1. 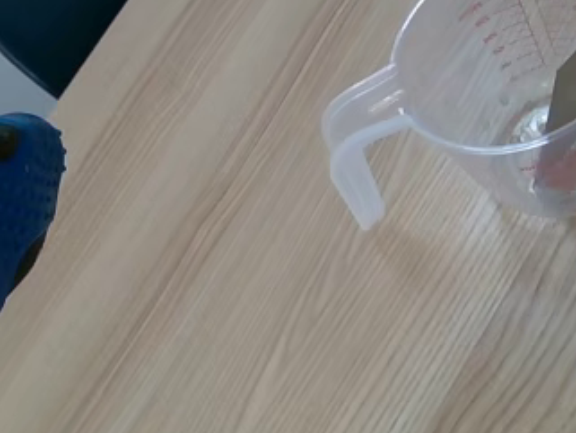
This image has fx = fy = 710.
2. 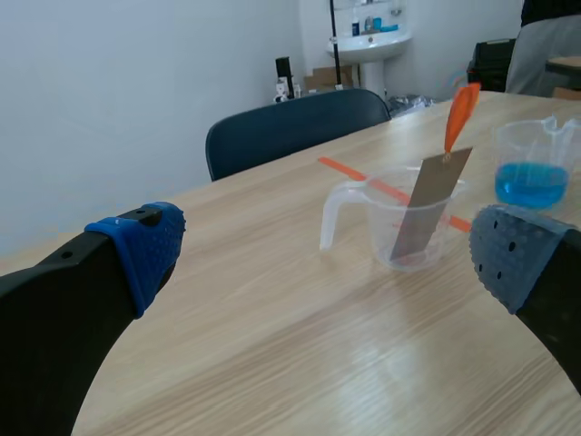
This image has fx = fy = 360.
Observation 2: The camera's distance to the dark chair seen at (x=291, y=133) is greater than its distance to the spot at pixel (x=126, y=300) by 725 mm.
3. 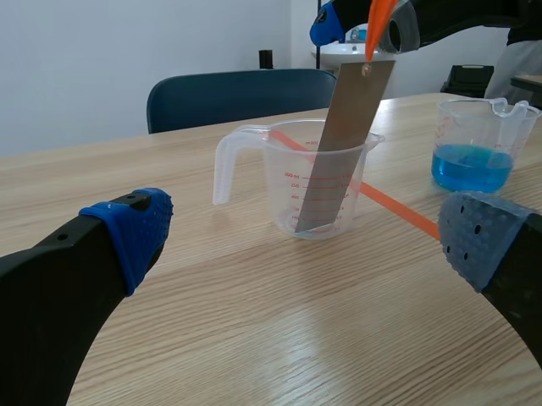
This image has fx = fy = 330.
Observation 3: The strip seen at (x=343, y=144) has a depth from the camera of 241 mm.
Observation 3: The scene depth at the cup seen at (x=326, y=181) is 252 mm.
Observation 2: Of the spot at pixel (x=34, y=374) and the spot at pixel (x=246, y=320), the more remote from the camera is the spot at pixel (x=246, y=320).
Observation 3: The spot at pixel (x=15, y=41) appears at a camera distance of 1037 mm.
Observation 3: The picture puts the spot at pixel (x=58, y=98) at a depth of 1168 mm.
